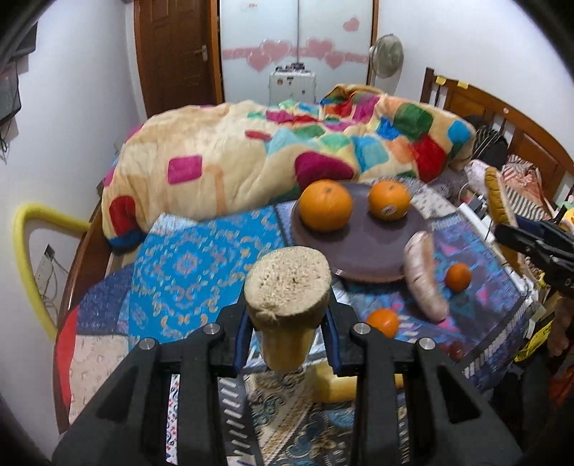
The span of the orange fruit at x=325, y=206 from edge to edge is 2.7 inches.
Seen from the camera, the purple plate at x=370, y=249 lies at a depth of 10.3 inches.
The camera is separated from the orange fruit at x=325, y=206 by 10.0 inches.
